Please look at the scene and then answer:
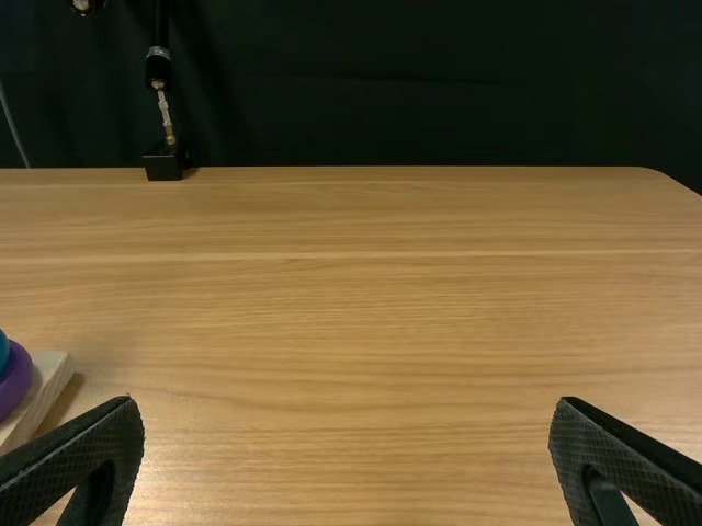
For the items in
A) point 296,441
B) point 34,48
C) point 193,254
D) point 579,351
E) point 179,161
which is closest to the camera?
point 296,441

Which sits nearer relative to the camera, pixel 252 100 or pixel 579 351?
pixel 579 351

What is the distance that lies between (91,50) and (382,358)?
2.093ft

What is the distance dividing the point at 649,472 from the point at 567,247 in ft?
1.36

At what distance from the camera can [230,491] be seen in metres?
0.23

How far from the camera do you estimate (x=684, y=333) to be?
12.98 inches

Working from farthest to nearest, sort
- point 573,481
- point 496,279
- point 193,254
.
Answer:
point 193,254 > point 496,279 > point 573,481

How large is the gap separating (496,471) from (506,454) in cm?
1.4

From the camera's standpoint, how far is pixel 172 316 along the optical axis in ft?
1.13

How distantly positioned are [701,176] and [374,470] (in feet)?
2.67

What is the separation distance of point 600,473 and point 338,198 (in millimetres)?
464

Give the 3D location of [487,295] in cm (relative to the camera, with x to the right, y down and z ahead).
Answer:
(12.4, 2.6, 36.8)

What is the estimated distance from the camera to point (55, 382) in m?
0.27

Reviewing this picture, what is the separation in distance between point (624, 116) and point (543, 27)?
0.664 ft

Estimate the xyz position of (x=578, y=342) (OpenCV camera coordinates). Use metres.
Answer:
(0.178, 0.059, 0.321)

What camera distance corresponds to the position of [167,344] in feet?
1.04

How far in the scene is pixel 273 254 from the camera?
1.373 feet

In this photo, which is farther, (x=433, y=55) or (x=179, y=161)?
(x=433, y=55)

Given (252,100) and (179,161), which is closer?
(179,161)

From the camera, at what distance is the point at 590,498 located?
8.0 centimetres

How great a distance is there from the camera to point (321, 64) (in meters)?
0.64

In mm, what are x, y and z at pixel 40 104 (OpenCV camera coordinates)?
(-481, -254, 666)

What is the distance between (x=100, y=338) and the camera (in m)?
0.32
